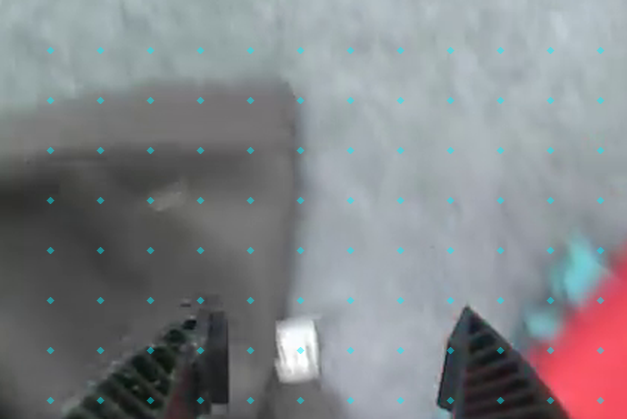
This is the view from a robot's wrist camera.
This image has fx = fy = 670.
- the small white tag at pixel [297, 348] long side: 2 cm.
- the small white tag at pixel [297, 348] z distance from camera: 21 cm.
